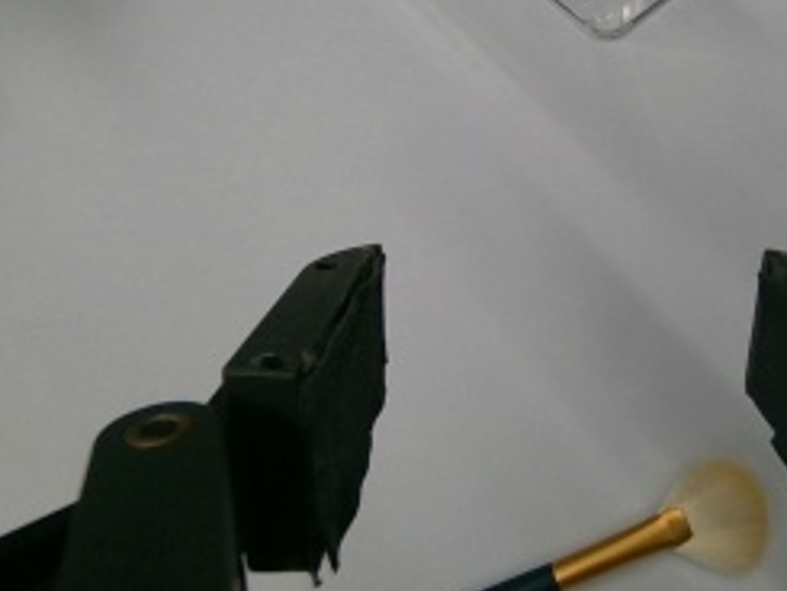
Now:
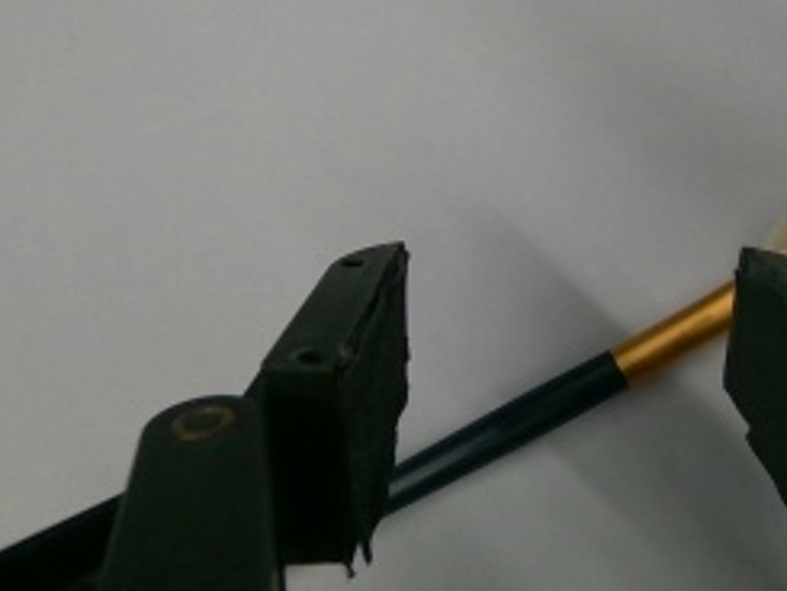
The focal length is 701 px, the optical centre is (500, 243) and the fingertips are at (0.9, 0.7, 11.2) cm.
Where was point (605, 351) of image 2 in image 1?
[547, 564]
